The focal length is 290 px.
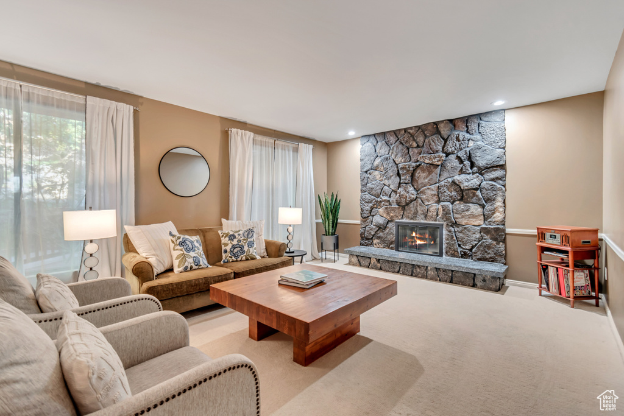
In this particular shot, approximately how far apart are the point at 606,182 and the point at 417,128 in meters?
2.50

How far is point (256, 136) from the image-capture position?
15.8 feet

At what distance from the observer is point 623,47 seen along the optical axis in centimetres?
222

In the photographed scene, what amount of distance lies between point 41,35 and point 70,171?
132cm

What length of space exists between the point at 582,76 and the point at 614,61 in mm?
376

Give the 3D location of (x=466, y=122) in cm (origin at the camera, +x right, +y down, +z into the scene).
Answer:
(235, -131, 438)

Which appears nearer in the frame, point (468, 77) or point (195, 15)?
point (195, 15)

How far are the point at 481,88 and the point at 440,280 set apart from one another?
263cm

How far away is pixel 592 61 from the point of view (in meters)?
2.65

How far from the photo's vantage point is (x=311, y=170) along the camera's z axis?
575 centimetres

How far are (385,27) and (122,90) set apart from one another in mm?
3004

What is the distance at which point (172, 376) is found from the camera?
49.9 inches

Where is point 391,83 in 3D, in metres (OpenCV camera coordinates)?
(0.87, -1.36, 3.13)

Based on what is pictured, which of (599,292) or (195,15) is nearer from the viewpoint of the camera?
(195,15)

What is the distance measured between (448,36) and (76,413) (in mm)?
2950

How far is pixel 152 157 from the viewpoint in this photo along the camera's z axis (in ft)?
12.0

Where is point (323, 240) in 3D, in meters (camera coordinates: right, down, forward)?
(0.23, 0.64, 5.61)

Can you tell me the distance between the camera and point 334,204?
5711 millimetres

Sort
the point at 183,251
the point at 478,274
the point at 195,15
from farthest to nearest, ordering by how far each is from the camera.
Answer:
the point at 478,274 > the point at 183,251 > the point at 195,15

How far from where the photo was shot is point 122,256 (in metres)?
3.17

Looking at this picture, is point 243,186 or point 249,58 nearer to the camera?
point 249,58

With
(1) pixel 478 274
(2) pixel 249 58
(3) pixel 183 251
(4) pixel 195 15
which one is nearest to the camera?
(4) pixel 195 15

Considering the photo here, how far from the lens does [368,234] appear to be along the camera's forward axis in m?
5.62
